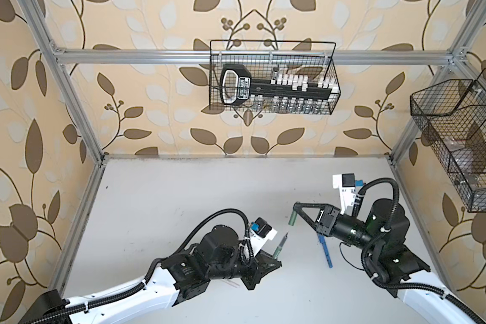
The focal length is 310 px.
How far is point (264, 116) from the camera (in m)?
1.12
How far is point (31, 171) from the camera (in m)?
0.86
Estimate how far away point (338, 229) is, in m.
0.66
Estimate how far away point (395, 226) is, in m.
0.56
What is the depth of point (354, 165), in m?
1.22
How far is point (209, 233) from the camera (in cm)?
58.9
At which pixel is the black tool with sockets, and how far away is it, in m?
(286, 92), 0.843 m
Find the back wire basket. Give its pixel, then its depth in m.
(274, 86), 0.840 m
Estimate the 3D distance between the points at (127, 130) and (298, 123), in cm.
63.6
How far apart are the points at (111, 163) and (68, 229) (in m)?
0.29
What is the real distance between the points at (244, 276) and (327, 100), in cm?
53.5
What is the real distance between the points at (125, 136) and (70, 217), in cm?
35.5
